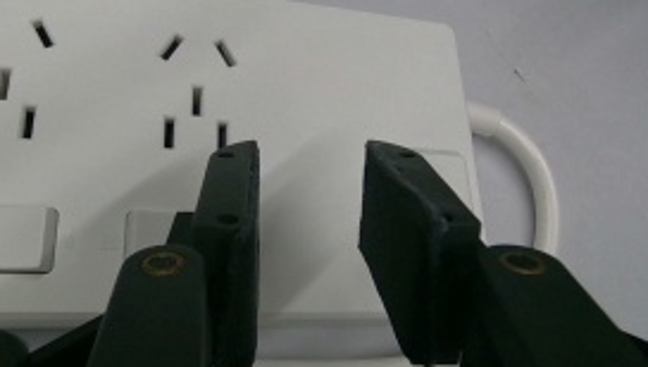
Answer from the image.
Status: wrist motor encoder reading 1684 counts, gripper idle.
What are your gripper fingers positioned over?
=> A white power strip
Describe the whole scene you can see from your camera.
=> Your two dark gripper fingers are open in the foreground, above a white power strip with slotted sockets and switches. A white cable curves around at the right side of the strip. Everything rests on a plain, light grey surface.
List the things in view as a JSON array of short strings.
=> ["white power strip", "white cable", "dark gripper fingers", "light grey surface"]
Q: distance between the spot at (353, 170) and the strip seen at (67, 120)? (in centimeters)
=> Straight line: 6.9 cm.
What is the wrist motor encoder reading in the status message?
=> 1684 counts
